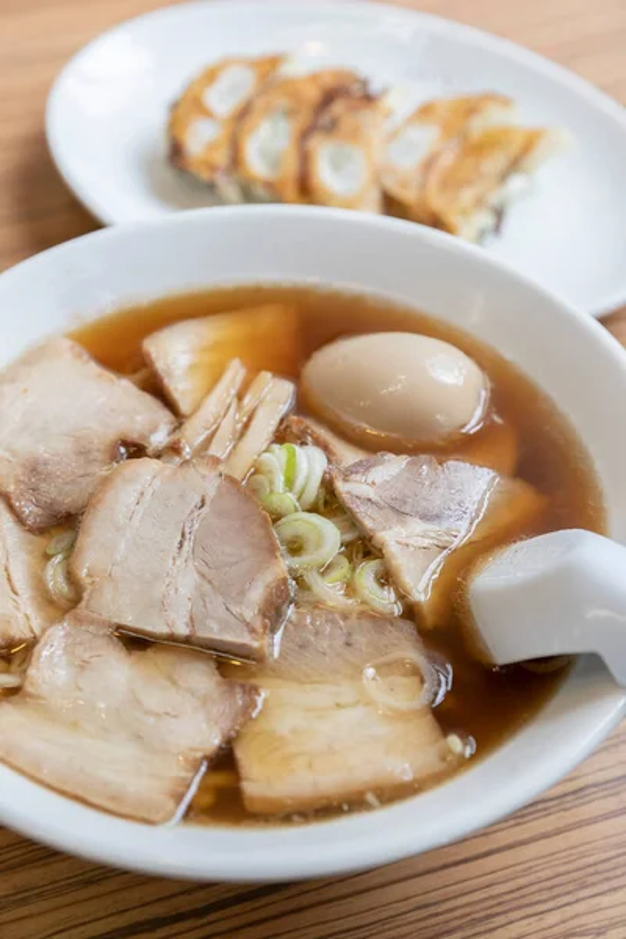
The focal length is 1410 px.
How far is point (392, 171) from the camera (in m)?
0.555
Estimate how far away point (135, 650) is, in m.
0.359
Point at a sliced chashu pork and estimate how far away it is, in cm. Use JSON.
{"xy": [340, 715], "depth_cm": 35.1}
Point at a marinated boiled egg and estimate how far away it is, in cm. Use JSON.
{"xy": [396, 390], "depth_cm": 41.9}
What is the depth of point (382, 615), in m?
0.372
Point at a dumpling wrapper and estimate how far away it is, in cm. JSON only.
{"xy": [215, 118], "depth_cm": 57.0}
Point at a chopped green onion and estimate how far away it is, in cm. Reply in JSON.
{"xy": [312, 476], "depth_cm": 39.6}
